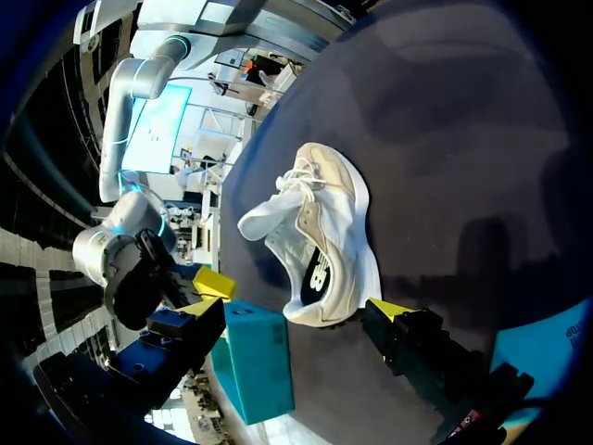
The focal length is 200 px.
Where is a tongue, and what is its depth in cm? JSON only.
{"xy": [264, 217], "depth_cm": 21.5}
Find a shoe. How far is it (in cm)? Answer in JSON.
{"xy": [311, 222], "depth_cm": 21.8}
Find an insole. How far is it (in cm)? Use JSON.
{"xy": [316, 282], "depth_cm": 23.6}
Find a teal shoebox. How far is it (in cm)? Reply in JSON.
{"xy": [250, 361], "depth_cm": 34.6}
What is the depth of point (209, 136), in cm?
328.3
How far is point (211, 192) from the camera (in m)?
4.050
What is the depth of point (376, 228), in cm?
25.3
